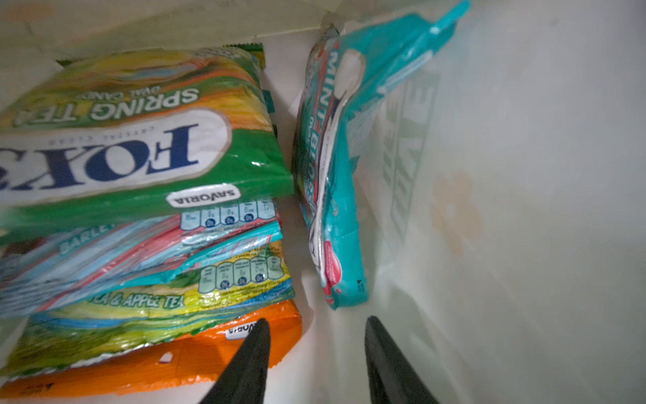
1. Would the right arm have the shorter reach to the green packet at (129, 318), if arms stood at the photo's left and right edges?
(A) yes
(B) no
(B) no
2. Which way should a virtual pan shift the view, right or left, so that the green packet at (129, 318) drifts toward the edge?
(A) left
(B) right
(B) right
